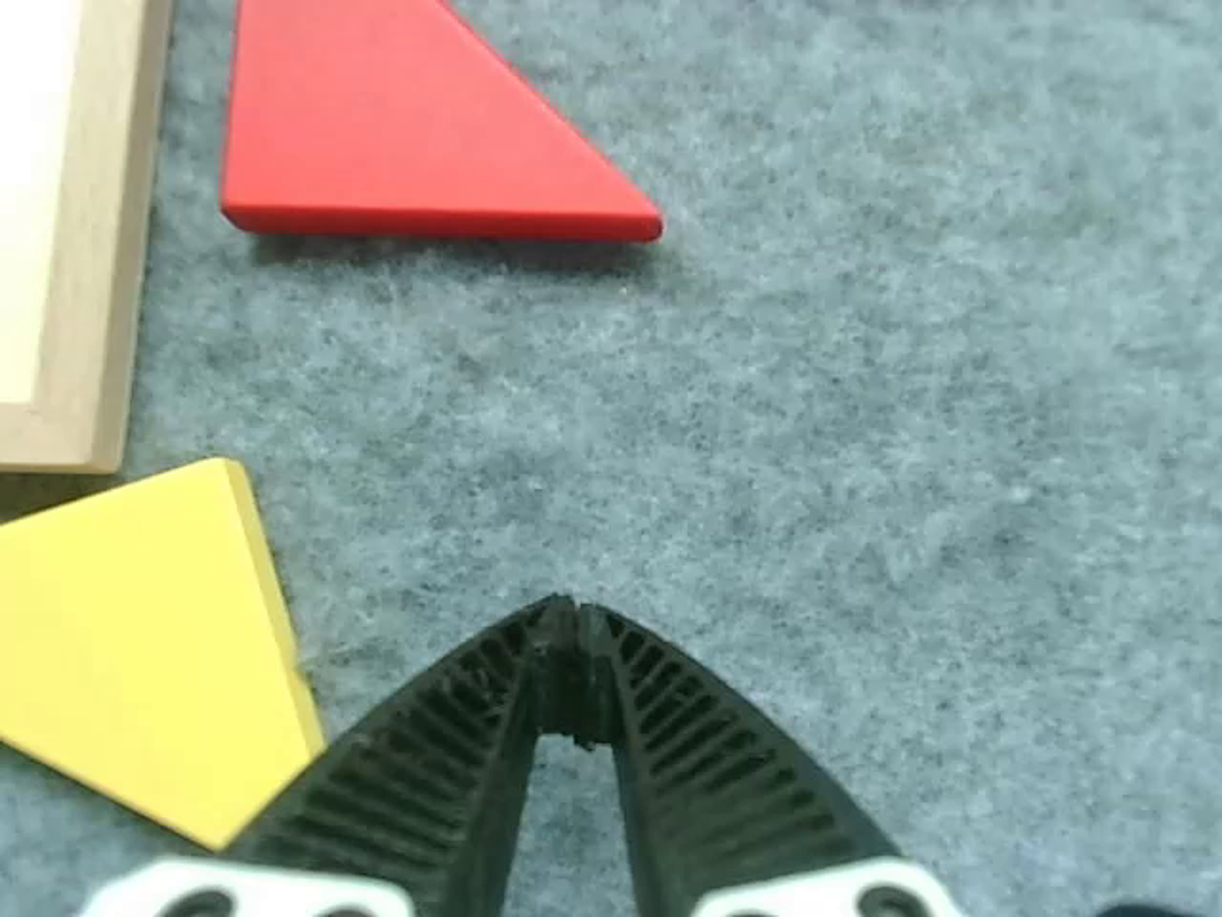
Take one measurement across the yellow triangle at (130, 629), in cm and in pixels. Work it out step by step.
Physical span ≈ 5.0 cm
Opposite edges: (92, 498), (191, 837)
Apparent span = √((191 - 92)² + (837 - 498)²) = 353 px
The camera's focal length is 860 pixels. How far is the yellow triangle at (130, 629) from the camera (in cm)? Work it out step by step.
Depth = focal length · physical span / apparent span = 860 · 5.0 / 353 = 12.2 cm
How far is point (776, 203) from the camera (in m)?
0.142
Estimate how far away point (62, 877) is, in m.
0.125
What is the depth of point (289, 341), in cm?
13.6
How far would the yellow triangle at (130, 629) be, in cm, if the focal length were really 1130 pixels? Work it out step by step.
Depth = focal length · physical span / apparent span = 1130 · 5.0 / 353 = 16.0 cm
